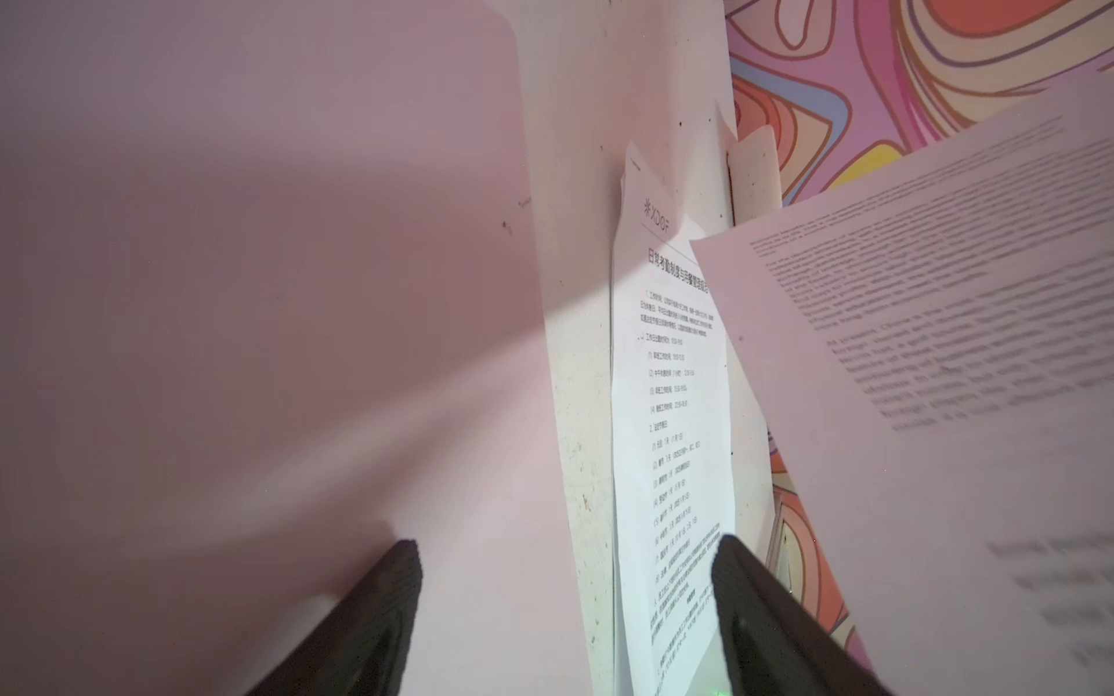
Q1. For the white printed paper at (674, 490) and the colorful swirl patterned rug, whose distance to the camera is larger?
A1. The colorful swirl patterned rug.

